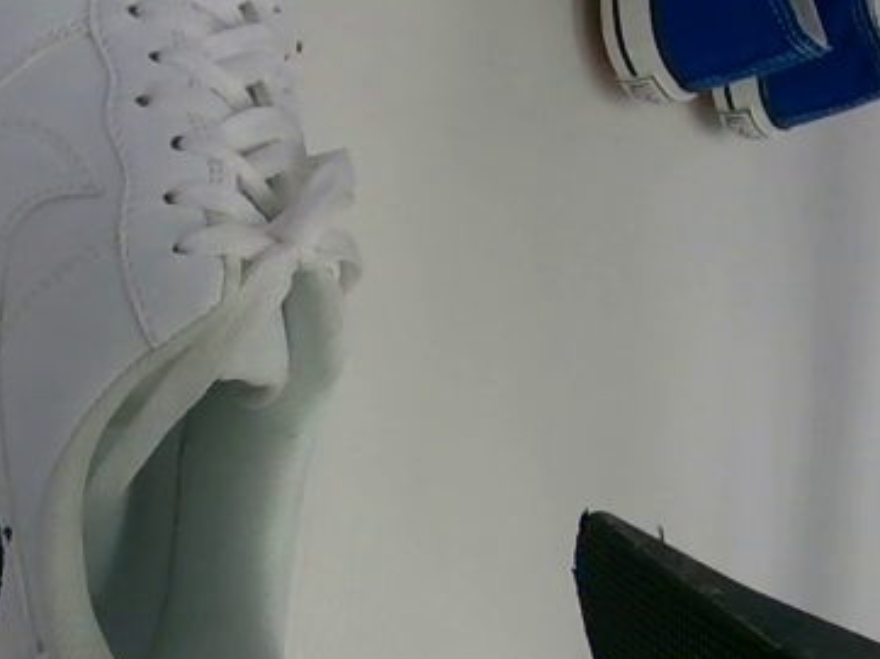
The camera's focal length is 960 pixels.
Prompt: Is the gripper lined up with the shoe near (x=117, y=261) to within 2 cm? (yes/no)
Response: No

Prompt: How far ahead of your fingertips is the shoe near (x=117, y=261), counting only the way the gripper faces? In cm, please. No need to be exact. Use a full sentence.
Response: The shoe near (x=117, y=261) lies ahead of the gripper tips, along the gripper axis, by 6 cm.

